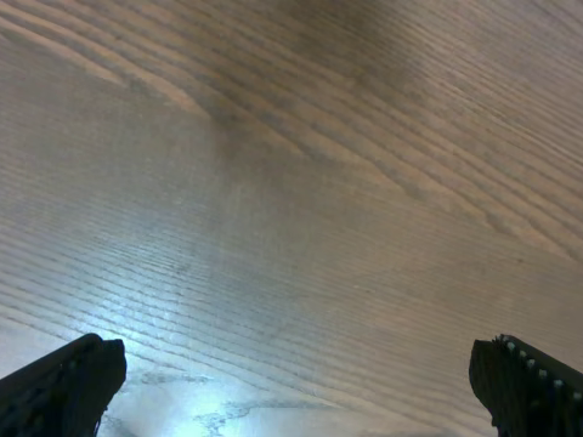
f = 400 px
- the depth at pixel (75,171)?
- 26.9 centimetres
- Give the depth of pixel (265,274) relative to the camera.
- 30.0 centimetres
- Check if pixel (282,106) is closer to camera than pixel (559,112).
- yes
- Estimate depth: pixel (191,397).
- 29.5 centimetres
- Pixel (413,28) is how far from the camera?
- 31.0 centimetres
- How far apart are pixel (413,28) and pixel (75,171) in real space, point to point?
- 27.4 centimetres
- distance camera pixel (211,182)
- 28.7 centimetres
